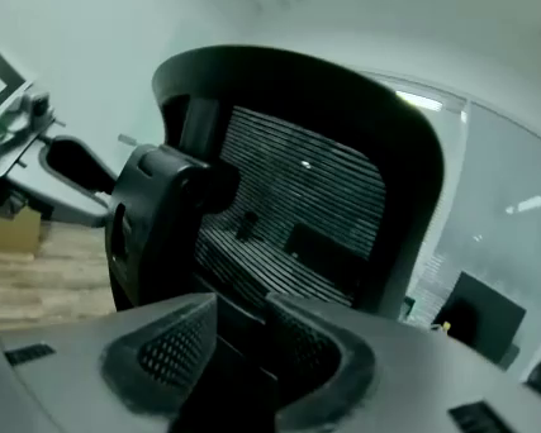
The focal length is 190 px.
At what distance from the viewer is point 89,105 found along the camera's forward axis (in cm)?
98.5

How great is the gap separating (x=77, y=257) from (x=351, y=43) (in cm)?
302.0

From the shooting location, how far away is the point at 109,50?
2.888ft

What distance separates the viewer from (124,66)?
1.049 metres

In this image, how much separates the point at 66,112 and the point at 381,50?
2.707 m

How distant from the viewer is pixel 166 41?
119.3cm

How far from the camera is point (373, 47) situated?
1.258 meters

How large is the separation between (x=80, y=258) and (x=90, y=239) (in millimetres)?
327

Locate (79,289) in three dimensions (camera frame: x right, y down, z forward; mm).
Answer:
(-1236, 527, 859)

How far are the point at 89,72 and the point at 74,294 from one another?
1.705 meters

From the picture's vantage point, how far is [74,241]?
1148 millimetres

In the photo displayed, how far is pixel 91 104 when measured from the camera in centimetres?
99.7

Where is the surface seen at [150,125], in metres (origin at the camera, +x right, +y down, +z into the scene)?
(-1.129, -0.865, 1.472)

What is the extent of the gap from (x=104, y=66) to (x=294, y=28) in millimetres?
1982

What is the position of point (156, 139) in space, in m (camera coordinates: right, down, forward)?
(-1.108, -0.754, 1.575)

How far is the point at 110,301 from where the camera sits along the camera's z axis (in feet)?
3.177

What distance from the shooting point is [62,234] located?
3.597 feet
